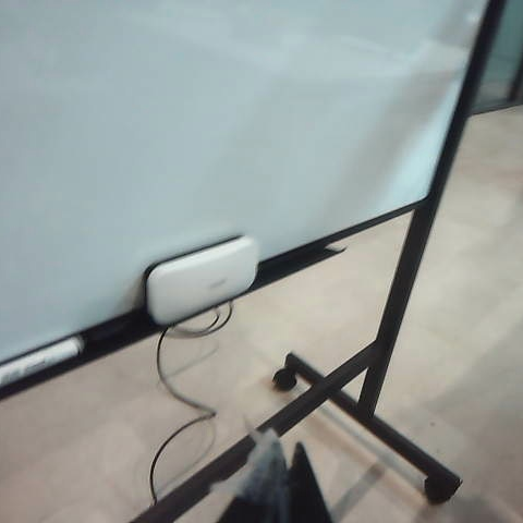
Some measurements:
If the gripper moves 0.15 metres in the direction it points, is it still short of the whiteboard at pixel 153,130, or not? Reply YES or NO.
YES
